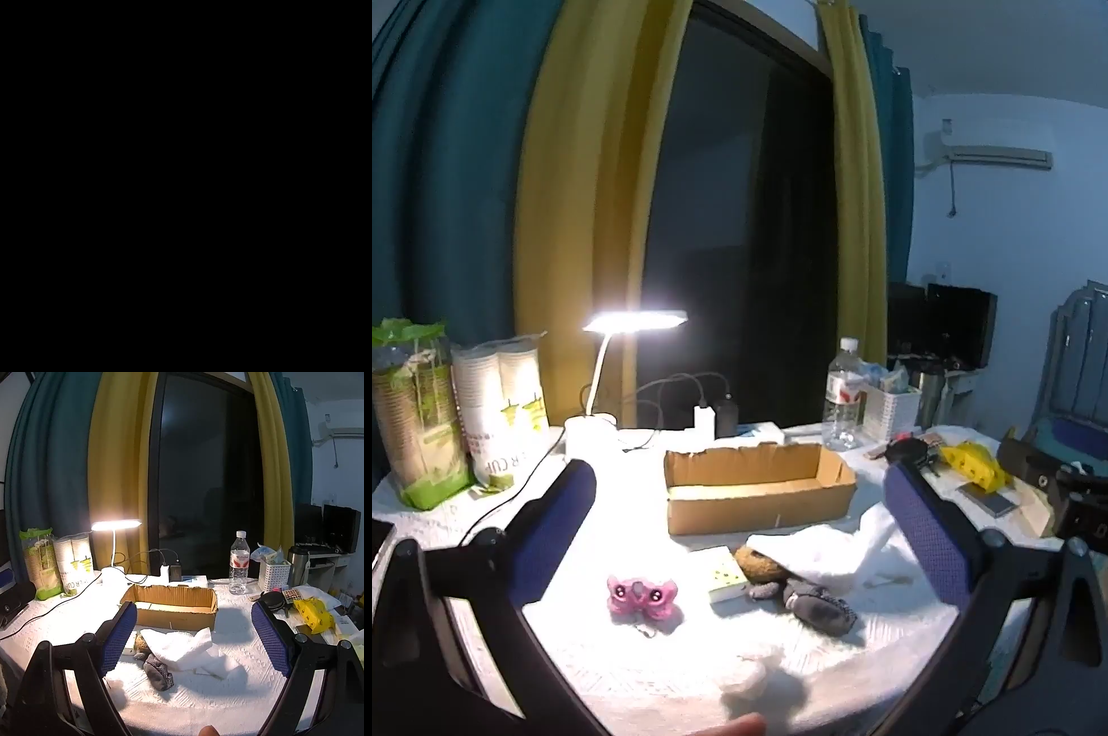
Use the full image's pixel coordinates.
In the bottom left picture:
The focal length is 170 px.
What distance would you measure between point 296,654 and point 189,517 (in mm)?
1011

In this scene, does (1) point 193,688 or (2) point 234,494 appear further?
(2) point 234,494

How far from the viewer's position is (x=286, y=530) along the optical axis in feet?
3.38

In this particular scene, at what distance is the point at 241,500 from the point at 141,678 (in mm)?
1110

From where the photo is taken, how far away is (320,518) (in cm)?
135.7

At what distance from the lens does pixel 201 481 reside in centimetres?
99.2

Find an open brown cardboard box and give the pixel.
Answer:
(174, 607)

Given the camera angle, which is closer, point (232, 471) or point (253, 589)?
point (253, 589)

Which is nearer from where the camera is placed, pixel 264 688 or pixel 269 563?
pixel 264 688

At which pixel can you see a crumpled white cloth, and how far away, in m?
(181,645), 0.317 m

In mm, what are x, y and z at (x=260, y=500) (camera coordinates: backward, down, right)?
(-1061, -369, 536)

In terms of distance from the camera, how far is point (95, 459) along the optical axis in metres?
0.62

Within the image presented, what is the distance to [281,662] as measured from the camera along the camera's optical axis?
0.06m

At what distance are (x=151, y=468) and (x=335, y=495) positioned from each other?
6.594 ft

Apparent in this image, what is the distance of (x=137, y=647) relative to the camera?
1.116 ft

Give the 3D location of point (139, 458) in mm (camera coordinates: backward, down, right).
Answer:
(-670, -425, -196)

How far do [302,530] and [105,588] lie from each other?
1.68m

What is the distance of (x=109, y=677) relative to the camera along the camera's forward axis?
0.26 metres

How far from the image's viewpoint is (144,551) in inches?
33.00
